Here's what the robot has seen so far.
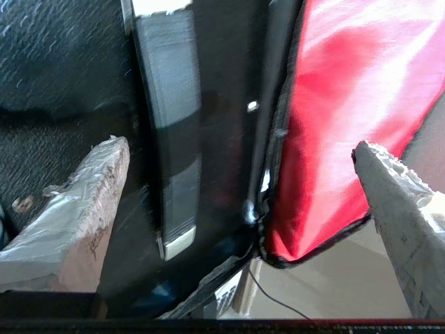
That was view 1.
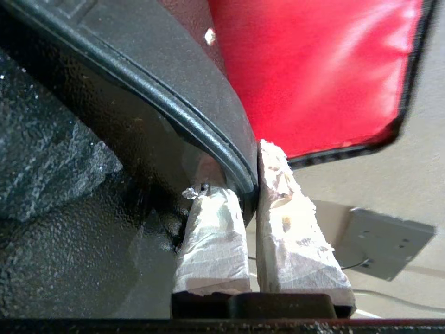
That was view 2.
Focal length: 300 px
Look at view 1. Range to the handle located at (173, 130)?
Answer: The camera is 16.3 centimetres from the handle located at (173, 130).
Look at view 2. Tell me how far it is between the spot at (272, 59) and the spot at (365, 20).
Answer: That's roughly 6.6 centimetres.
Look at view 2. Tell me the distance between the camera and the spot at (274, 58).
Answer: Roughly 22.8 centimetres.
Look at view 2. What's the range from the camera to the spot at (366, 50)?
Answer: I'd estimate 20.5 centimetres.
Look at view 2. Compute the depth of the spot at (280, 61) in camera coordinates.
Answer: Roughly 22.8 centimetres.
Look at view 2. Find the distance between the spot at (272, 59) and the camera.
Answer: Depth: 22.8 centimetres.
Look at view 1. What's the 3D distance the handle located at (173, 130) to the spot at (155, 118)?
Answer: 1.4 centimetres or so.
